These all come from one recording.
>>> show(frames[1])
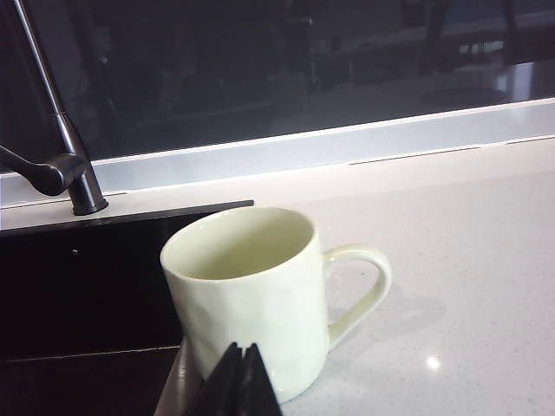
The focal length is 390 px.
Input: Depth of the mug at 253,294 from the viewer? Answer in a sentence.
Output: The mug at 253,294 sits 18.7 cm from the camera.
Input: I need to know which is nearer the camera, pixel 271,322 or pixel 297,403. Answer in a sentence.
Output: Looking at pixel 271,322 and pixel 297,403, what sits nearer the lens is pixel 297,403.
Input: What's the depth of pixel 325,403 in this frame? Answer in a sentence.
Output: The image puts pixel 325,403 at a depth of 22.4 cm.
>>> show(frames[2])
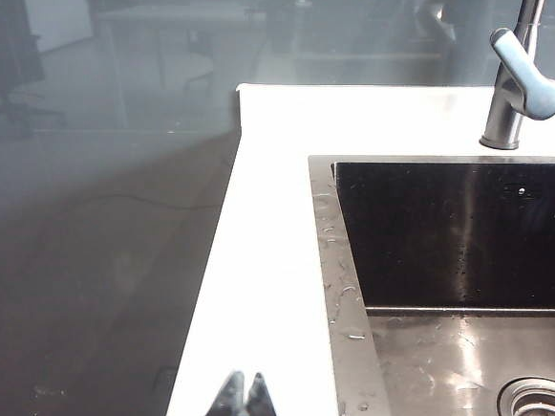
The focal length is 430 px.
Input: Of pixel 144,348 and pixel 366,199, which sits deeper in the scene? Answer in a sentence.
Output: Comparing pixel 366,199 and pixel 144,348, the more distant object is pixel 144,348.
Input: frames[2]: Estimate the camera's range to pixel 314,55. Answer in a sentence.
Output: Seen from the camera, pixel 314,55 lies at a depth of 58.7 cm.
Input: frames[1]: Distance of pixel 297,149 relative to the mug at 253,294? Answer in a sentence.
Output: Measured point to point, the mug at 253,294 and pixel 297,149 are 43.5 cm apart.
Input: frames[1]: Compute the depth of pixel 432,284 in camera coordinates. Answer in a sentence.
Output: The depth of pixel 432,284 is 30.8 cm.
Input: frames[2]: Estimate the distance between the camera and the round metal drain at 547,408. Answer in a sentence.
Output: The distance from the camera to the round metal drain at 547,408 is 43.4 cm.
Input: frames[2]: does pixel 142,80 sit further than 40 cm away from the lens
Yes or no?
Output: Yes
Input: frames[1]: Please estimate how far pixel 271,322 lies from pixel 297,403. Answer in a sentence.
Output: The estimated distance from pixel 297,403 to pixel 271,322 is 11.8 cm.
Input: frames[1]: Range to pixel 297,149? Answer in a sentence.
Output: Measured from the camera, pixel 297,149 is 60.0 cm away.
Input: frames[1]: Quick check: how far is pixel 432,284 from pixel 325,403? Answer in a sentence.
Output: The straight-line distance between pixel 432,284 and pixel 325,403 is 13.4 cm.
